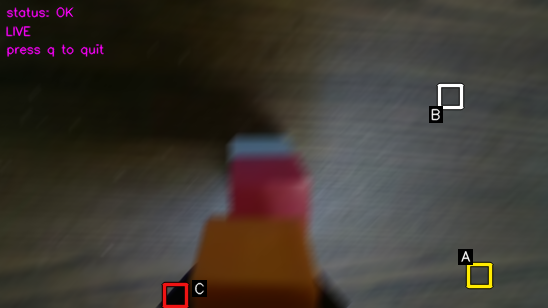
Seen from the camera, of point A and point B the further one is point A.
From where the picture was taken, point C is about 83 mm away.
